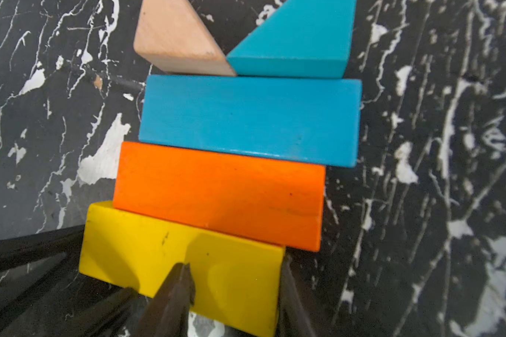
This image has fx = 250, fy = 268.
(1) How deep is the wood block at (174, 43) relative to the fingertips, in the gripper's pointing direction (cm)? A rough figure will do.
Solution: About 2 centimeters.
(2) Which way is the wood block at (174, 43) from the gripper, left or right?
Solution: Easy: left.
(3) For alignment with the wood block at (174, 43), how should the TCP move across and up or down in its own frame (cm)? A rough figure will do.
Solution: Move 2 centimeters left and 8 centimeters up.
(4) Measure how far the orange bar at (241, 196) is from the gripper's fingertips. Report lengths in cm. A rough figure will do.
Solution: Around 3 centimeters to the orange bar at (241, 196).
